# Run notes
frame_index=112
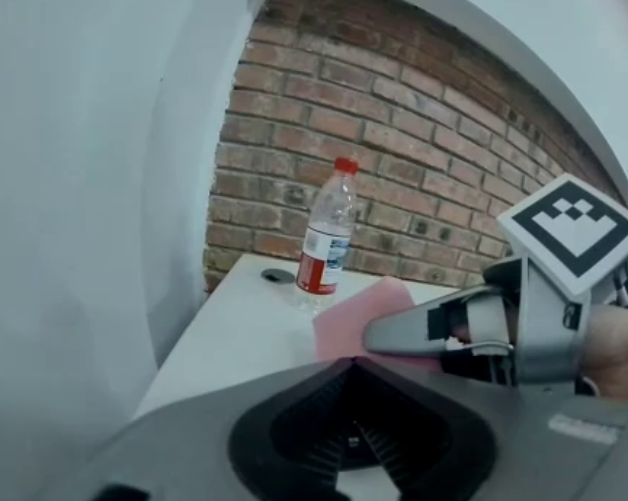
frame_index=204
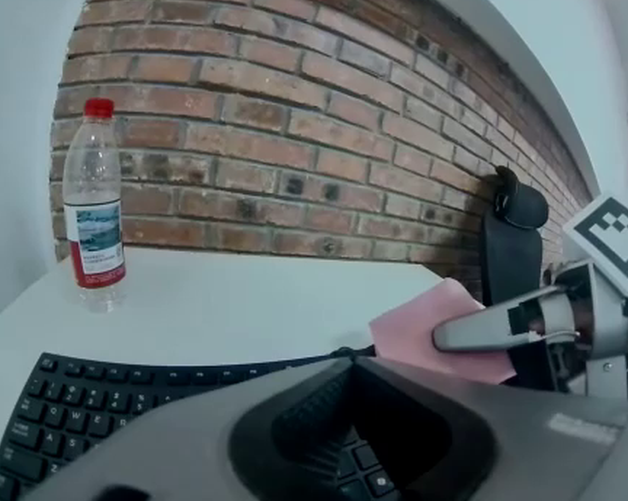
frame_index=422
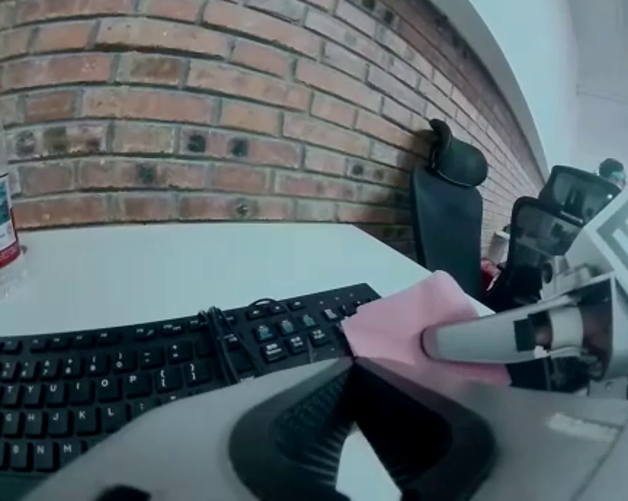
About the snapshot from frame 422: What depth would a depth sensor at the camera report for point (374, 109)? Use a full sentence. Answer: From where the picture was taken, point (374, 109) is about 48.2 cm away.
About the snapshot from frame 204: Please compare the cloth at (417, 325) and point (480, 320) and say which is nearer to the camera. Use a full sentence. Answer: Between the cloth at (417, 325) and point (480, 320), the lens is nearest to point (480, 320).
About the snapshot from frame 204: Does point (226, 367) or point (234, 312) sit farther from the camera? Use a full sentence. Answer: Comparing how far point (226, 367) and point (234, 312) are from the camera, the farther is point (234, 312).
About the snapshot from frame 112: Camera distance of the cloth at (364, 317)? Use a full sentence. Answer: The cloth at (364, 317) sits 18.0 cm from the camera.
